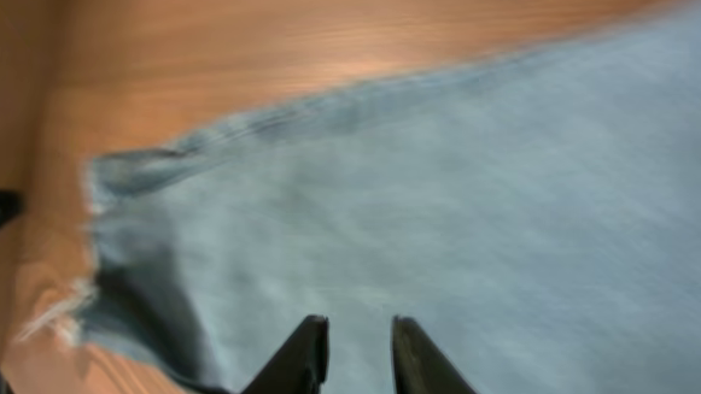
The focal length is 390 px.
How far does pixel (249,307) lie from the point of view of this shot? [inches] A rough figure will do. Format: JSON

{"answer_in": 13}

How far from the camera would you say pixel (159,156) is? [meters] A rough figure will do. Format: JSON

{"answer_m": 0.43}

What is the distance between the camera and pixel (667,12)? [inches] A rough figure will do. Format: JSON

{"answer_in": 7}

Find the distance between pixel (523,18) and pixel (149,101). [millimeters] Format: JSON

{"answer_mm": 403}

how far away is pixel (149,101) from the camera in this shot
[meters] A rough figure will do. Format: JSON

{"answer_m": 0.45}

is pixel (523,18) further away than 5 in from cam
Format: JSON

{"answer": true}

